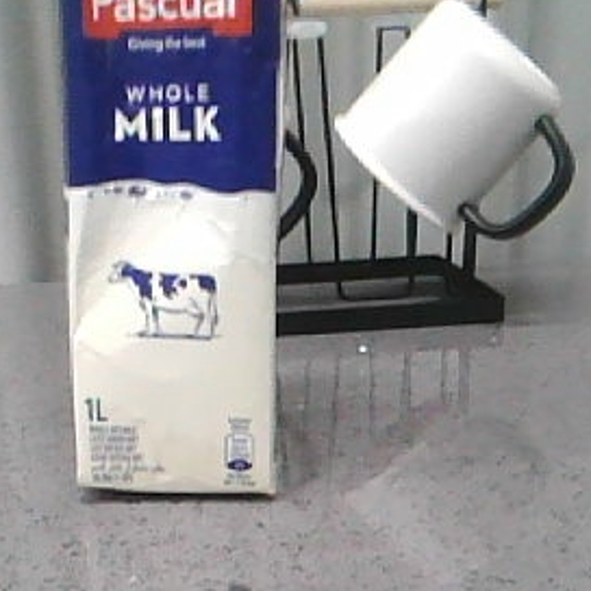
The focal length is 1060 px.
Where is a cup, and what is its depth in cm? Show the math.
Position in the image: (461, 101)
Endpoints: (389, 62), (552, 205)
Span in the image = sqrt((552 - 389)**2 + (205 - 62)**2) = 217 px
Real span ~ 11.4 cm
Distance = focal length * real span / span in the image = 1060 * 11.4 / 217 = 55.7 cm
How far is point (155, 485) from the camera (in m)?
0.393
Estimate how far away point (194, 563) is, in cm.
35.0
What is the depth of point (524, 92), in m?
0.536
